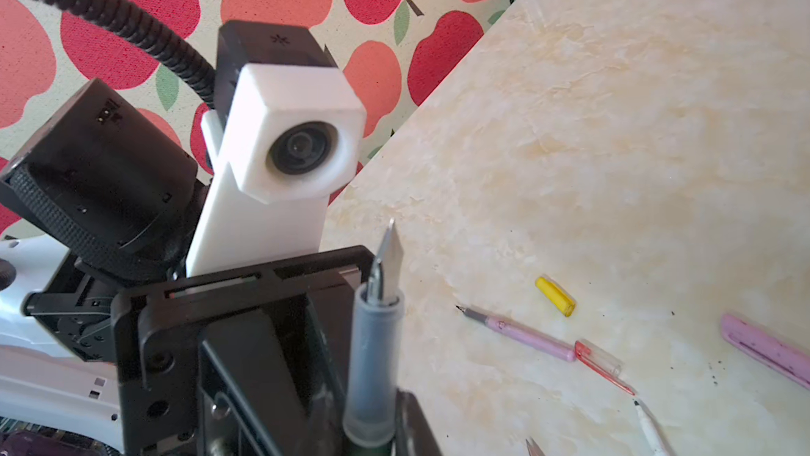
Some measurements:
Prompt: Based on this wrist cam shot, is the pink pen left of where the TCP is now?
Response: No.

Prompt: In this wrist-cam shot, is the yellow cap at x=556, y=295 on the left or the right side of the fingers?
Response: Right.

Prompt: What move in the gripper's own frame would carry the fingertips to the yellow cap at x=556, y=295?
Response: 18.2 centimeters right, 17.2 centimeters down, 23.0 centimeters forward.

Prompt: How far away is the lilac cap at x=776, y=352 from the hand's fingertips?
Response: 32.8 centimeters.

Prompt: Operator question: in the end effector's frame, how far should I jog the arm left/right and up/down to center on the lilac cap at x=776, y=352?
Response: 27.4 centimeters right, 12.8 centimeters down.

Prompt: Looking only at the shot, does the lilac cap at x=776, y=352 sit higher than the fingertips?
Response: Yes.

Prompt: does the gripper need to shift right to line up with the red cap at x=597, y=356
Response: Yes.

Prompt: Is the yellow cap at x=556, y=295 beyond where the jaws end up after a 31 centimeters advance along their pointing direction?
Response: No.

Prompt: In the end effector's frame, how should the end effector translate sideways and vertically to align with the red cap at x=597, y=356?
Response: 19.6 centimeters right, 18.7 centimeters down.

